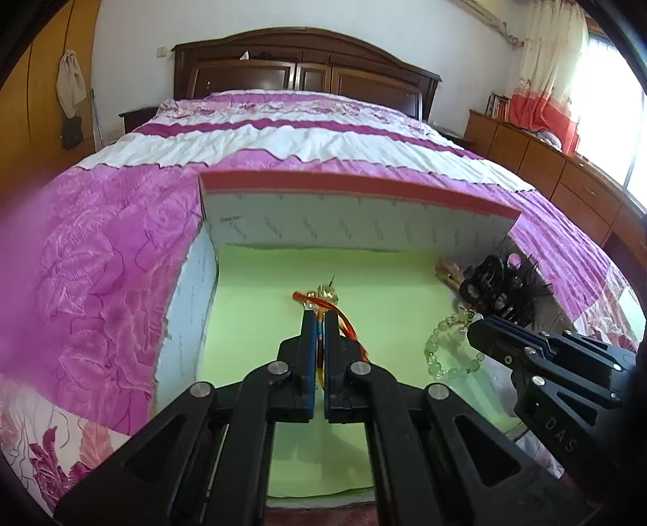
As for point [421, 332] and point [155, 199], the farther away is point [155, 199].
From the look of it, point [337, 359] is 8 centimetres from the camera.
The depth of point [428, 114] is 170 centimetres.
The camera depth at point [399, 85] is 149 centimetres.
Relative to the camera, point [407, 240] sits at a depth of 20 centimetres.
In this image, the depth of point [202, 201] is roughly 15 centimetres.
Point [337, 359] and point [155, 199] sit about 27 centimetres from each other.
